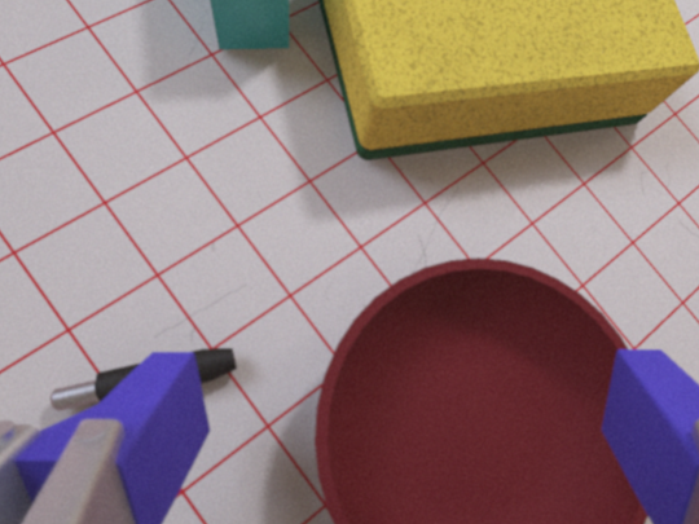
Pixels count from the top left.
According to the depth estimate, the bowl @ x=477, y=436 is 5.5 in from the camera.
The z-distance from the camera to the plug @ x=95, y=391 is 5.1 in.
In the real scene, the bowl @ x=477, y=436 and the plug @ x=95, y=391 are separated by 3.9 in, point to point.
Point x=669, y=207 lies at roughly 6.8 in from the camera.
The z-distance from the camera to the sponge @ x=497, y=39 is 5.7 in.
